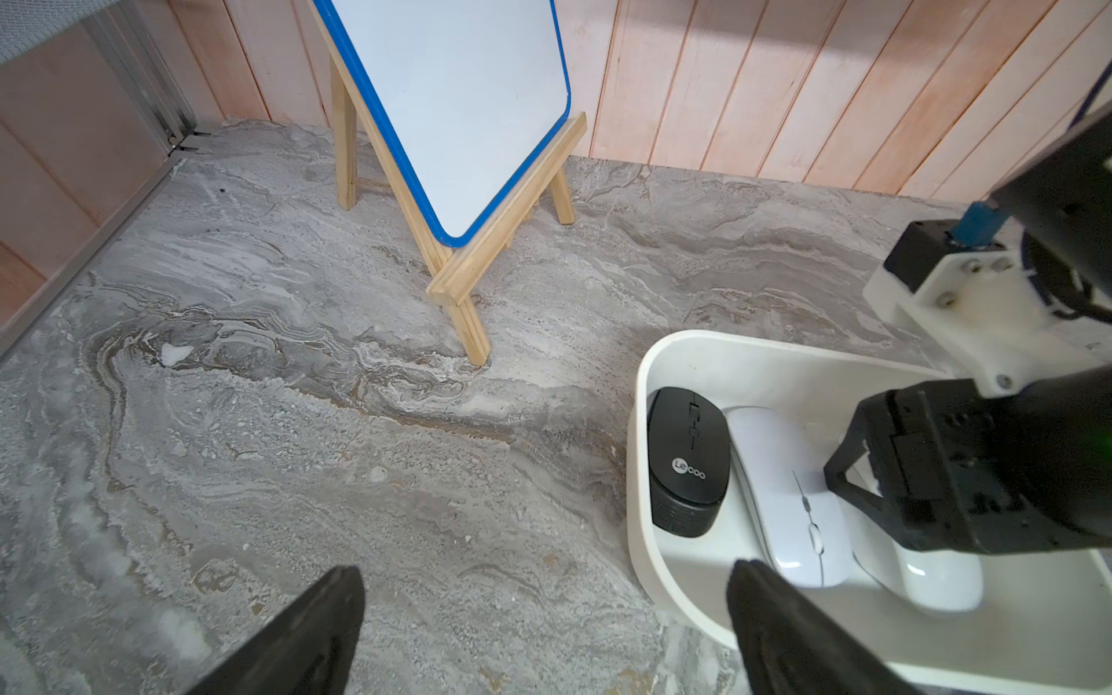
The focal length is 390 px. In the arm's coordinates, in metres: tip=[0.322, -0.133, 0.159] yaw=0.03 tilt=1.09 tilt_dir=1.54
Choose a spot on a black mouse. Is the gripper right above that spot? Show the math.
Black mouse: at (685, 457)
Where the gripper would land: (518, 617)
Error right in the picture ≈ 0.098 m
Error up in the picture ≈ 0.076 m
Picture right, in the arm's axes = (cos(yaw), sin(yaw)) = (cos(0.03), sin(0.03)) = (1.000, 0.030)
Picture up, in the arm's axes = (-sin(yaw), cos(yaw)) = (-0.030, 1.000)
Move = error right × picture right + error up × picture up = 0.098 × (1.000, 0.030) + 0.076 × (-0.030, 1.000) = (0.096, 0.079) m
New position = tip + move = (0.322, -0.133) + (0.096, 0.079) = (0.418, -0.054) m
Distance to move = √(0.096² + 0.079²) = 0.124 m
Lined up (within 0.02 m)? 0.124 ≥ 0.02, so no
